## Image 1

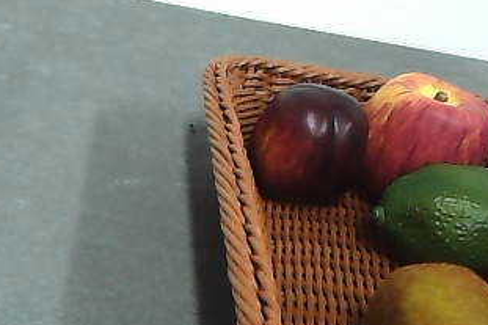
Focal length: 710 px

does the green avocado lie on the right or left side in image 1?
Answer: Right.
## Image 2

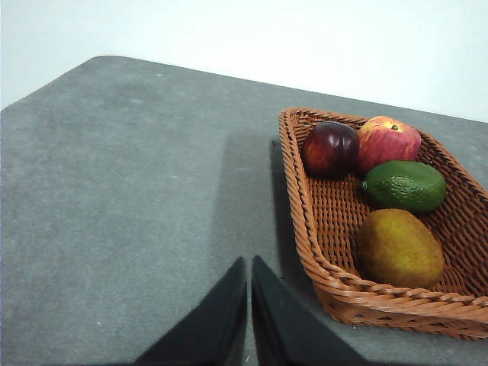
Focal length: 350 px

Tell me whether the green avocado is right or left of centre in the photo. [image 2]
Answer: Right.
